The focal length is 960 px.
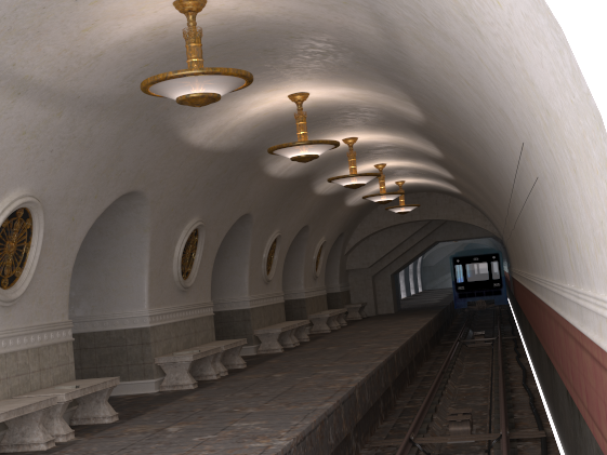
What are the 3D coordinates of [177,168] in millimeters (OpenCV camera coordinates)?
(-1803, -855, 13715)

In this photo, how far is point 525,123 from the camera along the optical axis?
19.1 feet

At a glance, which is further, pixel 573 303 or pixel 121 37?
pixel 121 37

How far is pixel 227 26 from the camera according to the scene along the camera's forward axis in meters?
9.47

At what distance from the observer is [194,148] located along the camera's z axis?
536 inches

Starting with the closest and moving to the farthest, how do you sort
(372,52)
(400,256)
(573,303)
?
1. (573,303)
2. (372,52)
3. (400,256)

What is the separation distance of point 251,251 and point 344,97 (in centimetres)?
712

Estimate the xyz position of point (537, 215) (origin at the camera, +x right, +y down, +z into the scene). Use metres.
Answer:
(2.03, -0.11, 8.42)

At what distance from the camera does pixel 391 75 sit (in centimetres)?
1070

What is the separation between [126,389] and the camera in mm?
14305

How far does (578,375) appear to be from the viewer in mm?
6814

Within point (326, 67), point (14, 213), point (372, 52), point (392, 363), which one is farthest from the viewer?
point (392, 363)

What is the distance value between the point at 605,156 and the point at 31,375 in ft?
27.9

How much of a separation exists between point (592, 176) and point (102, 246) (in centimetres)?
1122

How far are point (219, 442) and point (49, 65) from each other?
12.6ft

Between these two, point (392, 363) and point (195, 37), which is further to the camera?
point (392, 363)

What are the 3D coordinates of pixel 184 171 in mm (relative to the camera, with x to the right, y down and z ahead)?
(-1751, -828, 14047)

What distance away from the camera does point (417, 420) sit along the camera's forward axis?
47.7ft

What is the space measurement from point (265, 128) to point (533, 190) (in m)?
7.76

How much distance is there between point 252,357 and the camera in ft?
63.9

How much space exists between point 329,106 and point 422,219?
1805 cm

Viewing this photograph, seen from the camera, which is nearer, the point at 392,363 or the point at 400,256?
the point at 392,363

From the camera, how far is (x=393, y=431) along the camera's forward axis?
15.0m
